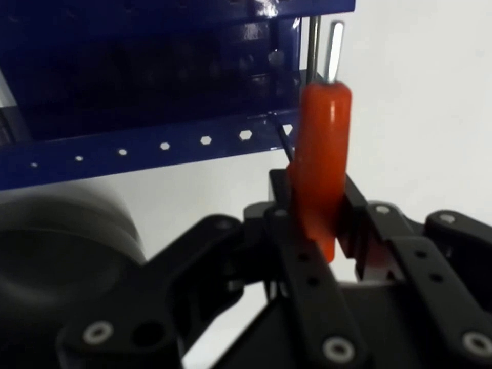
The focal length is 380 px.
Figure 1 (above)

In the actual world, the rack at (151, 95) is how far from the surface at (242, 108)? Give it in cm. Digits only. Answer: 6.3
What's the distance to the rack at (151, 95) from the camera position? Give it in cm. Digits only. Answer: 25.1
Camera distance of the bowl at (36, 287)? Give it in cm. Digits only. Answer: 34.6
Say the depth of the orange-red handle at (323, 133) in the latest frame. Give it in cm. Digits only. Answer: 13.2
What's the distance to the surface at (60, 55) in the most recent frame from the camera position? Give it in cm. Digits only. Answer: 23.0
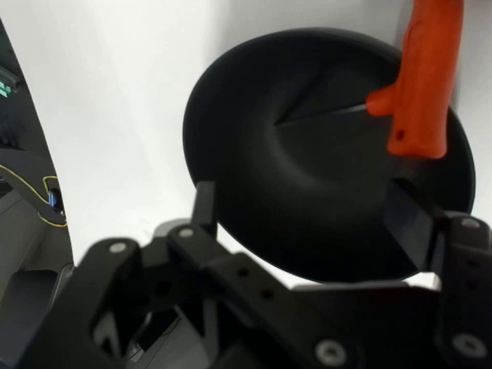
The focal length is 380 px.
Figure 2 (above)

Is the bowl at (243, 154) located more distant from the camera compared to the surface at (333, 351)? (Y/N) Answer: Y
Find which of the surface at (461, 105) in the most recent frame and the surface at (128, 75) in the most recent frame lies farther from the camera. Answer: surface at (128, 75) in the most recent frame
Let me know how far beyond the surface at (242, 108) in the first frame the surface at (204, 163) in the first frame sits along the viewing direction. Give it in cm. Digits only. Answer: 7.0
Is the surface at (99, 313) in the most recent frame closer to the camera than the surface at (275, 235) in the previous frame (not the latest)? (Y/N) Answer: Y
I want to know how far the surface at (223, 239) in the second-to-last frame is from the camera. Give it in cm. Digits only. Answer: 11.2
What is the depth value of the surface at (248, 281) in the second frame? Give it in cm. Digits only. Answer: 8.7
